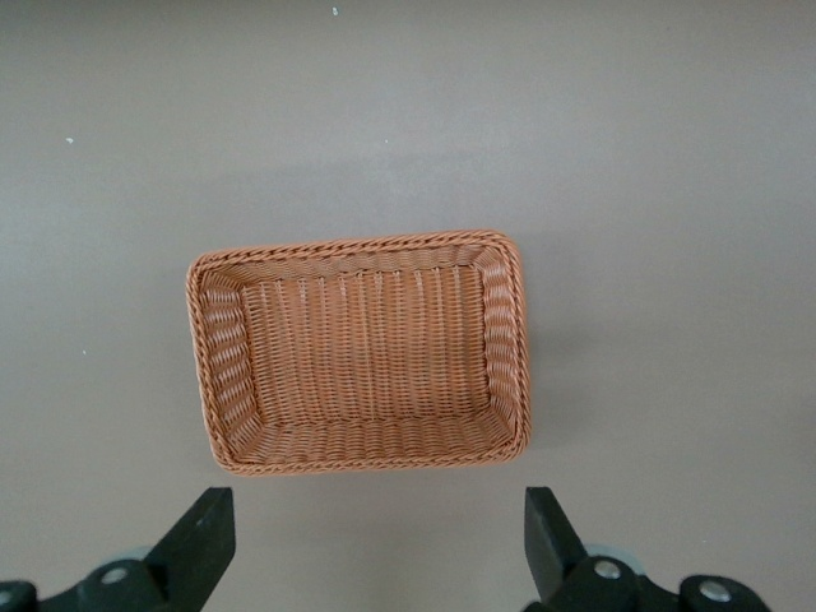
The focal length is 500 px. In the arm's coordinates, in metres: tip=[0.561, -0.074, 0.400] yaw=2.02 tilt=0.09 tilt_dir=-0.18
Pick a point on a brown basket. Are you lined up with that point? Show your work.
Brown basket: pixel (357, 351)
Where the gripper would land: (421, 309)
Error right in the image ≈ -0.075 m
Error up in the image ≈ -0.047 m
Image right, in the arm's axes = (cos(yaw), sin(yaw)) = (cos(2.02), sin(2.02)) = (-0.434, 0.901)
Image up, in the arm's axes = (-sin(yaw), cos(yaw)) = (-0.901, -0.434)
Move = error right × image right + error up × image up = -0.075 × (-0.434, 0.901) + (-0.047) × (-0.901, -0.434) = (0.075, -0.047) m
Goal = tip + move = (0.561, -0.074) + (0.075, -0.047) = (0.636, -0.121) m
Length of the move = √(0.075² + (-0.047)²) = 0.089 m
Lined up (within 0.02 m)? 0.089 ≥ 0.02, so no
